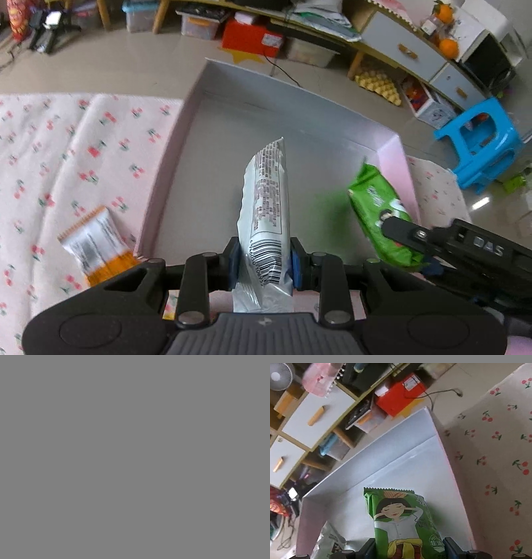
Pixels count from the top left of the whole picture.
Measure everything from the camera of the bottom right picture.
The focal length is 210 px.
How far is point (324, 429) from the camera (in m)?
0.94
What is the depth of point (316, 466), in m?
1.13
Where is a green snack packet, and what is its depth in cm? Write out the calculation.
Location: (407, 537)
Endpoints: (375, 538), (437, 531)
Size in the image = √((437 − 375)² + (538 − 531)²) = 62 px
Real size ≈ 4.1 cm
Distance = focal length × real size ÷ size in the image = 210 × 4.1 ÷ 62 = 13.9 cm
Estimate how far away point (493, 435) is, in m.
0.20
